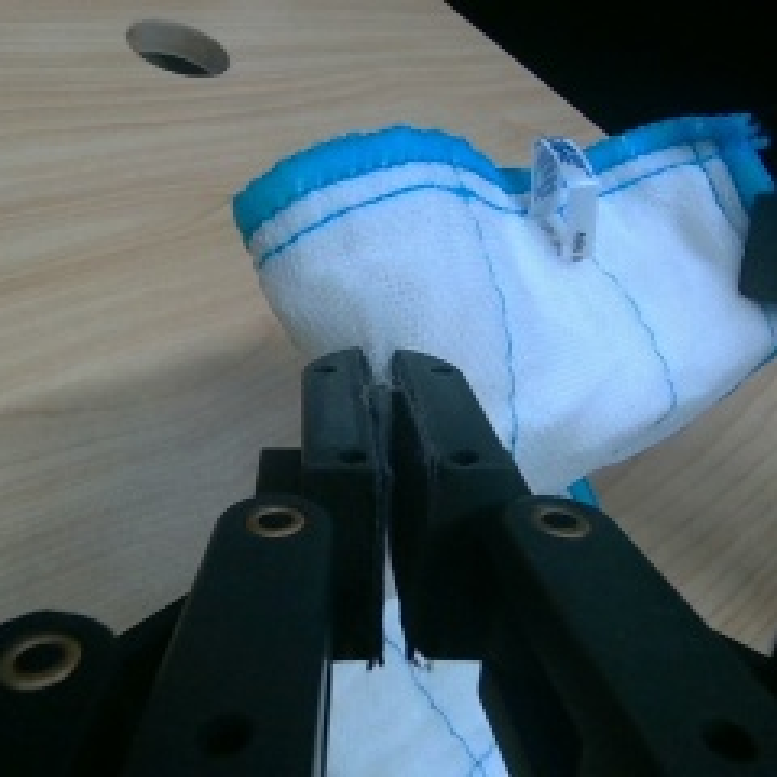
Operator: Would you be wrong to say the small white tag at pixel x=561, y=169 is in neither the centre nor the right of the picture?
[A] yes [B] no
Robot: [A] yes
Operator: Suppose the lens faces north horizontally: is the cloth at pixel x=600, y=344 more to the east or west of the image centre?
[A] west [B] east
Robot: [B] east
